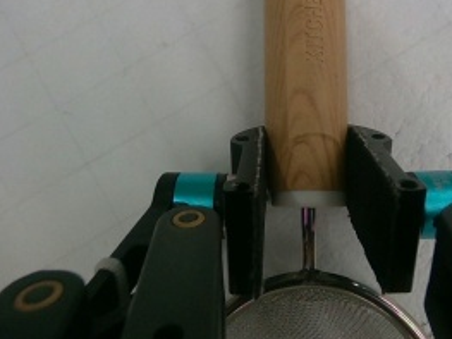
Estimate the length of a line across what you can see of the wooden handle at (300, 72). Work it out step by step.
Physical size ≈ 2.0 cm
Opposite edges: (267, 72), (346, 72)
Apparent size = 346 - 267 = 79 px
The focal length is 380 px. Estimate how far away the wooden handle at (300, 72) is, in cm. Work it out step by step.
Distance = focal length × physical size / apparent size = 380 × 2.0 / 79 = 9.6 cm
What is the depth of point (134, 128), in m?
0.116
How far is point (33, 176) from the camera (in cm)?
11.4
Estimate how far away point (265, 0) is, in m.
0.116
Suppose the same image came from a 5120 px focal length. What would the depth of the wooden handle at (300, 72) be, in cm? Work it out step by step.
Distance = focal length × physical size / apparent size = 5120 × 2.0 / 79 = 129.6 cm
